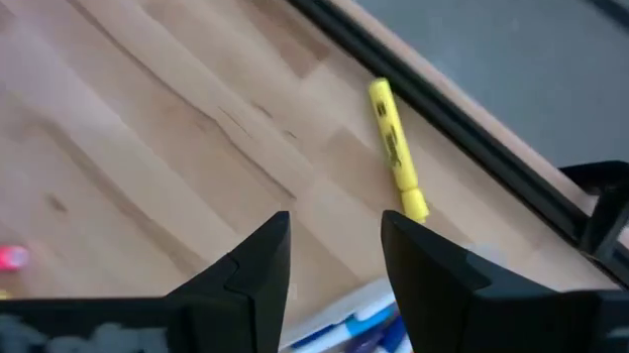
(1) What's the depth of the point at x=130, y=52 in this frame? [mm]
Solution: About 301mm.
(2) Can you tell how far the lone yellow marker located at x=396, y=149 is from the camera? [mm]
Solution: About 275mm.
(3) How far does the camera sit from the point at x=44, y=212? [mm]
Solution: About 283mm.
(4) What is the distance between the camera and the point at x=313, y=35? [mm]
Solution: About 300mm.
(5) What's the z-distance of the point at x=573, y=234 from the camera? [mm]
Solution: About 262mm.
